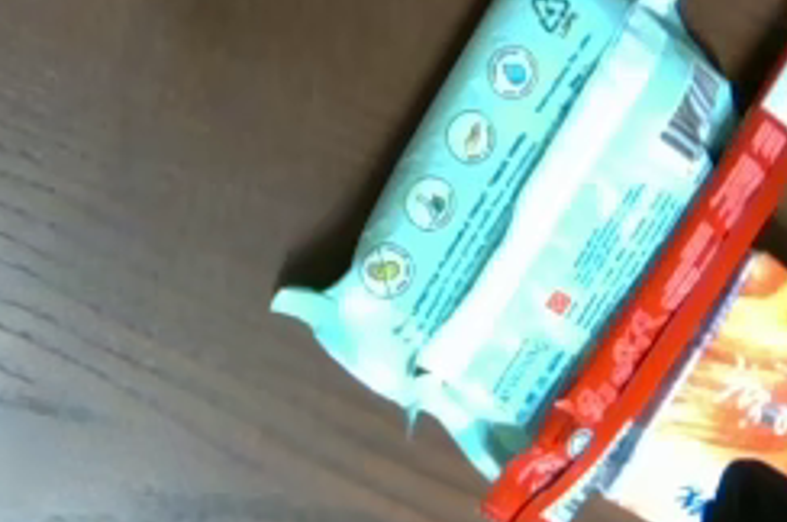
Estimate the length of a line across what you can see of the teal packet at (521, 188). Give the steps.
Actual size ~ 6.6 cm
Opposite edges: (424, 123), (644, 270)
Size in the image = sqrt((644 - 424)**2 + (270 - 123)**2) = 265 px
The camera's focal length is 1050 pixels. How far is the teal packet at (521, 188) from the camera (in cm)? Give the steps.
Depth = focal length * actual size / size in the image = 1050 * 6.6 / 265 = 26.2 cm
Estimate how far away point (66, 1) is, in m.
0.26
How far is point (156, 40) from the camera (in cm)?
26.3
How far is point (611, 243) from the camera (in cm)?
25.7
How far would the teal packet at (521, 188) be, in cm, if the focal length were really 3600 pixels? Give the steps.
Depth = focal length * actual size / size in the image = 3600 * 6.6 / 265 = 89.7 cm
